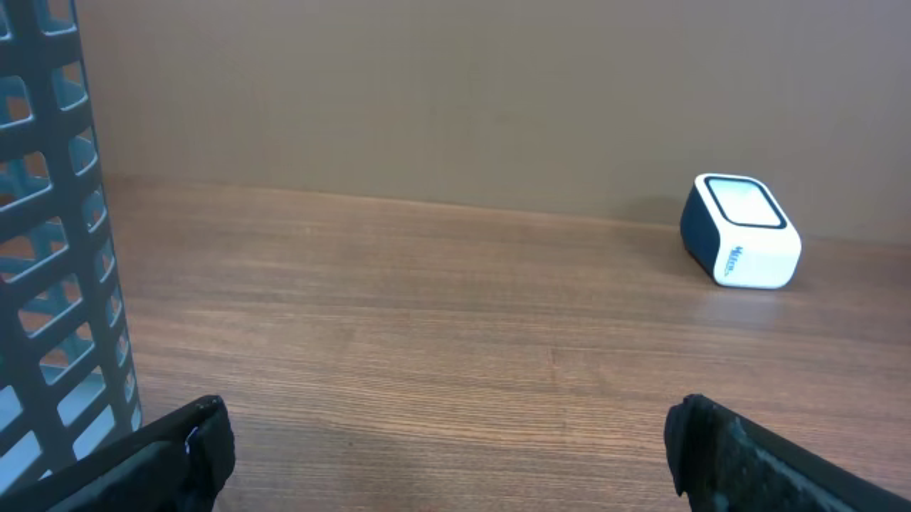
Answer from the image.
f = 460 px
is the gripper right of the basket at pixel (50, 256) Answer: Yep
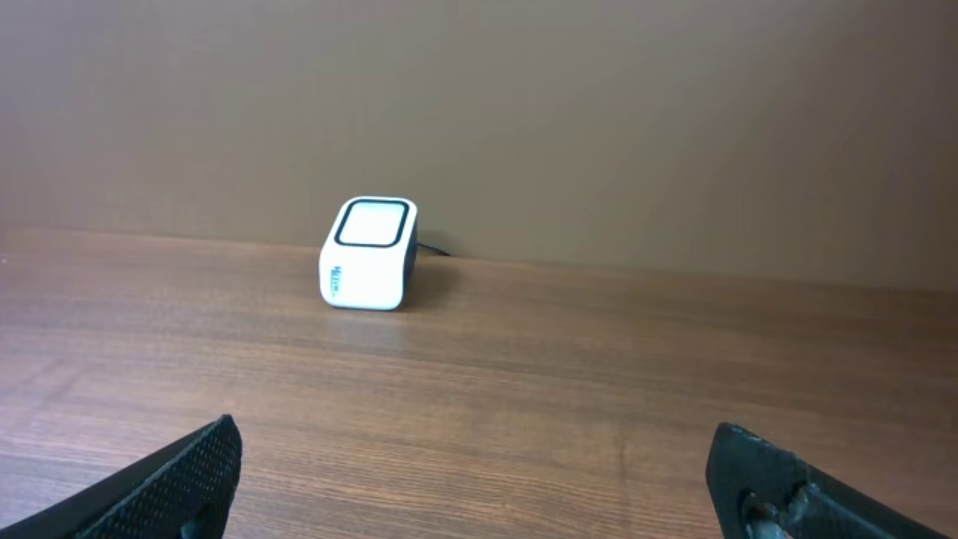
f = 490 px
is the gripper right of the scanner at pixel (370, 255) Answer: Yep
